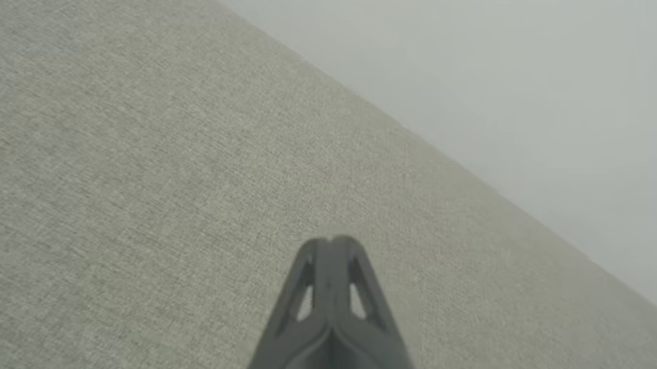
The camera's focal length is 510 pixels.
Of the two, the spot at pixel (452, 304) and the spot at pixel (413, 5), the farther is the spot at pixel (413, 5).
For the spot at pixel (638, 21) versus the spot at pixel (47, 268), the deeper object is the spot at pixel (638, 21).
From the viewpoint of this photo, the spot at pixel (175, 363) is 19 centimetres away.
